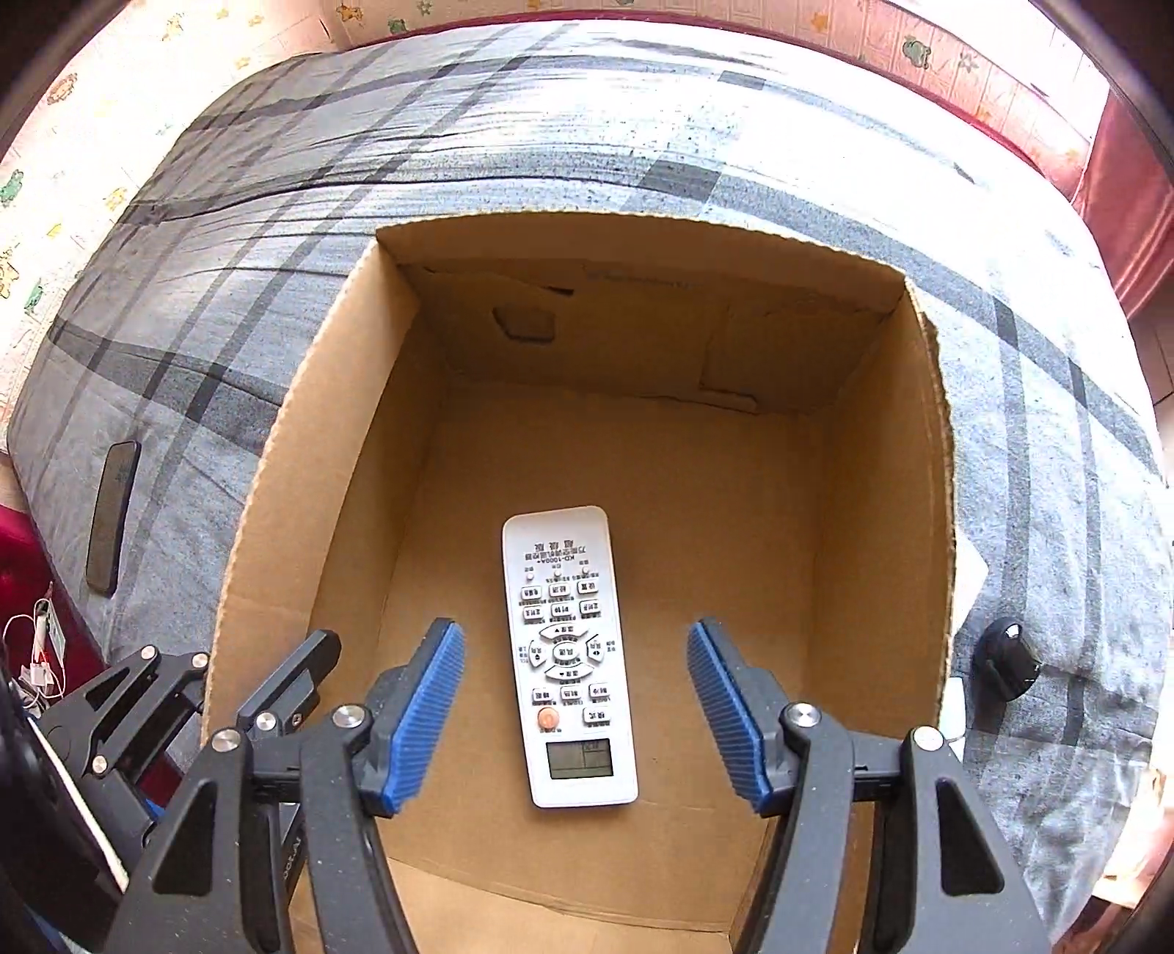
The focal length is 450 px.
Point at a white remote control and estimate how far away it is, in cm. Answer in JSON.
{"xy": [560, 577], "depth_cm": 18.9}
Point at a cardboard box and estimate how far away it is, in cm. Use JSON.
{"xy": [739, 392], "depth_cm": 21.4}
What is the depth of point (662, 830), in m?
0.17
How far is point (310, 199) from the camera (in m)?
0.34
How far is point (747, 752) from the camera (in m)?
0.07
